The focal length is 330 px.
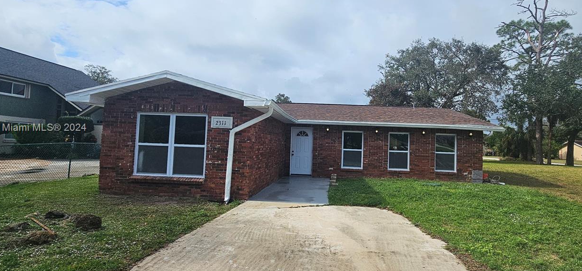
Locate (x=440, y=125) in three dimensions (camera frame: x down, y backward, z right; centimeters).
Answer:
(-38, -1192, 555)

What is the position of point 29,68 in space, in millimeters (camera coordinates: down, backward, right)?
(-4269, -22388, -16484)

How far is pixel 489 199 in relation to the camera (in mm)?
8307

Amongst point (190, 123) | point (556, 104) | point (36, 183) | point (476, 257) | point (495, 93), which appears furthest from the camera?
point (495, 93)

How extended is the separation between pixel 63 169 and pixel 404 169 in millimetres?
13447

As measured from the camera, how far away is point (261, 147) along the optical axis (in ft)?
29.6

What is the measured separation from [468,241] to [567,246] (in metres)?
1.44

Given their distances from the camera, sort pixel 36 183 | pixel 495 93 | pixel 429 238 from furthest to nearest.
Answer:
pixel 495 93 > pixel 36 183 > pixel 429 238

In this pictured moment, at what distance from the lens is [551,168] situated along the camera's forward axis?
21.9 metres

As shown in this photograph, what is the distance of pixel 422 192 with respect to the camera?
9.13m

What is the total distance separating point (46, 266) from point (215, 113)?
4.70 m

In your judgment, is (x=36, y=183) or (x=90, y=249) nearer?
(x=90, y=249)

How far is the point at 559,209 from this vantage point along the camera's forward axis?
7.45 metres

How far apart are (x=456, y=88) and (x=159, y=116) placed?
3137 cm

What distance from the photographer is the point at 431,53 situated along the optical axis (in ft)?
112

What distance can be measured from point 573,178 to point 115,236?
19.1 meters

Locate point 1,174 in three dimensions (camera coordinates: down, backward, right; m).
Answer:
(1.22, -11.34, -9.15)

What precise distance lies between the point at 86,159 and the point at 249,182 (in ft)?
48.7

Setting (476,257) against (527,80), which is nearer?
(476,257)

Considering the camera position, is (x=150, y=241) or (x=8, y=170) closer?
(x=150, y=241)

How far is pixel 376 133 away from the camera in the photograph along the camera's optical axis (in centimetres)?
1264

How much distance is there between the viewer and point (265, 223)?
5.99 meters

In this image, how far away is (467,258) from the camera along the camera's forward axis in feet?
14.1
